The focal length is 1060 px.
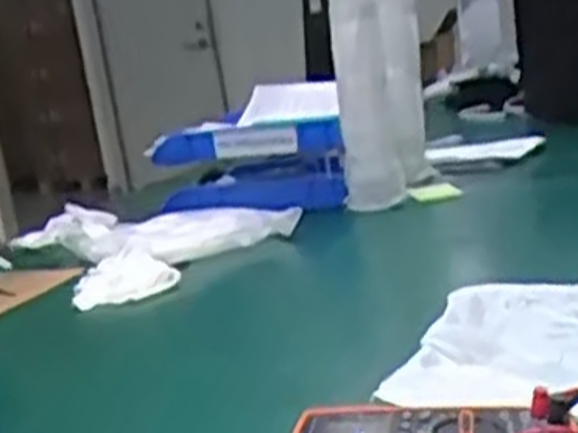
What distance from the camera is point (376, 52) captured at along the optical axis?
139.8 cm

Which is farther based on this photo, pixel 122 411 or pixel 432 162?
pixel 432 162

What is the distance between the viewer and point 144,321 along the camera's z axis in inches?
46.76

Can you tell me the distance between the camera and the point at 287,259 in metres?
1.357

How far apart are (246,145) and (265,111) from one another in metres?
0.148

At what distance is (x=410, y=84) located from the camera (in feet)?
4.795

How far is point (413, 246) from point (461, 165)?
0.534ft

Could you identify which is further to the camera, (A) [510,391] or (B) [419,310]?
(B) [419,310]

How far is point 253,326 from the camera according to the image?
130.0cm

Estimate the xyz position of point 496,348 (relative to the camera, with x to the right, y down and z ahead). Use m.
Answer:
(0.168, 0.107, 0.848)

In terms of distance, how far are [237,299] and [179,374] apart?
15.0 cm

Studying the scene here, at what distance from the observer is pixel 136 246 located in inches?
51.36

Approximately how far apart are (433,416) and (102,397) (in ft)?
2.062

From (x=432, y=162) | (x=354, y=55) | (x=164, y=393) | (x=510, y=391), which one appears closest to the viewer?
(x=510, y=391)

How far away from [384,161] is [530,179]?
0.257 m

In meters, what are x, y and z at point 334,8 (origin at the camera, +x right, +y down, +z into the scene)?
(0.060, -0.273, 1.403)

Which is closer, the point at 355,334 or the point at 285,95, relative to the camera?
the point at 355,334

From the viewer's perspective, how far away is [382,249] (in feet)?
4.775

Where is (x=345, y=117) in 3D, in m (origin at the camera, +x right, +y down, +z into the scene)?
(0.075, -0.132, 1.421)

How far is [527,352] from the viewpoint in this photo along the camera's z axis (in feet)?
2.758

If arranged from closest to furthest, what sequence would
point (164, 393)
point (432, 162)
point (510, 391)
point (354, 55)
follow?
point (510, 391) → point (164, 393) → point (354, 55) → point (432, 162)

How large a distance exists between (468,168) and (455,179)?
28 millimetres

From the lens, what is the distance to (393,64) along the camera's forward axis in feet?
4.663
